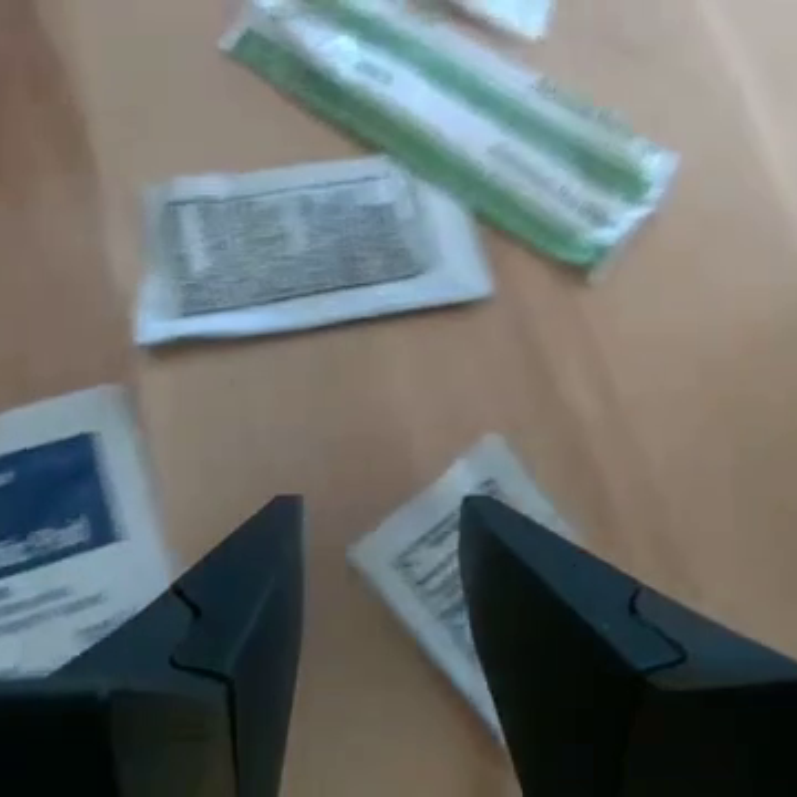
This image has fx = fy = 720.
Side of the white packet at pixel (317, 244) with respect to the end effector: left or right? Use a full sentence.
Compared with the jaws, the white packet at pixel (317, 244) is off to the left.
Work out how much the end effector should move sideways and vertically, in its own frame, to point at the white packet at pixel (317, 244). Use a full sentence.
In the gripper's frame, pointing the fingers straight at the white packet at pixel (317, 244) calls for a shift of 1.2 centimeters left and 3.6 centimeters up.
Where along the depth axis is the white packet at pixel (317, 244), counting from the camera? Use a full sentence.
Relative to the camera, the white packet at pixel (317, 244) sits at a depth of 13.2 centimeters.
